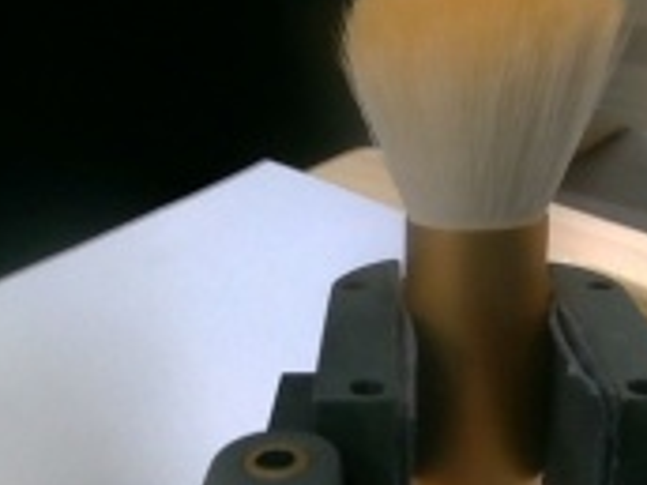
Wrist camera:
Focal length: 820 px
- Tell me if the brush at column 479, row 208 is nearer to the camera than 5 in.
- yes
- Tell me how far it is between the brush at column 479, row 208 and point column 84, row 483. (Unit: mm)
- ~340 mm
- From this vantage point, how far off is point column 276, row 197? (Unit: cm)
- ~61.7 cm
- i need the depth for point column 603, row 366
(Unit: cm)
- ~7.8 cm
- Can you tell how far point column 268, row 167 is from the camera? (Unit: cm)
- ~67.5 cm
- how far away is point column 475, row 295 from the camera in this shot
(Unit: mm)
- ~89 mm
